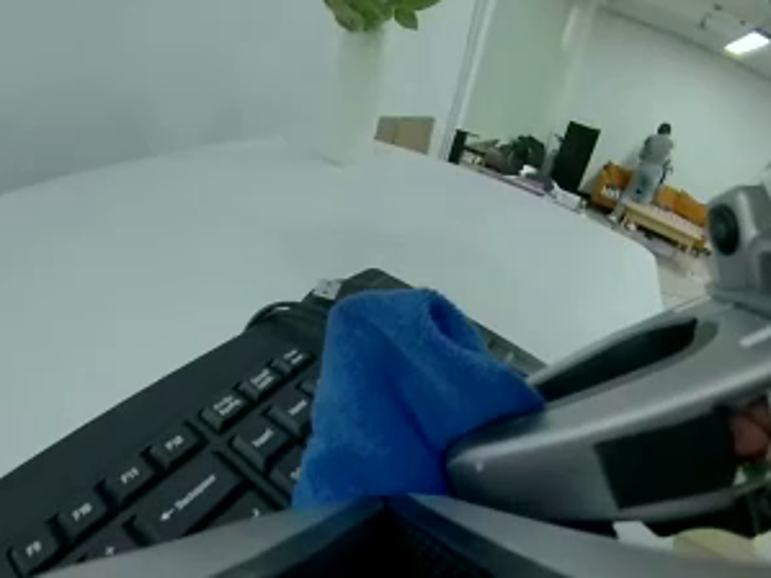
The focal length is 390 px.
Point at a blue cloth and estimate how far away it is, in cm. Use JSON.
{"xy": [406, 383], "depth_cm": 11.1}
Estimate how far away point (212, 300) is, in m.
0.24
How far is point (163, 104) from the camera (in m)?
0.55
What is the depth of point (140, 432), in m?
0.13
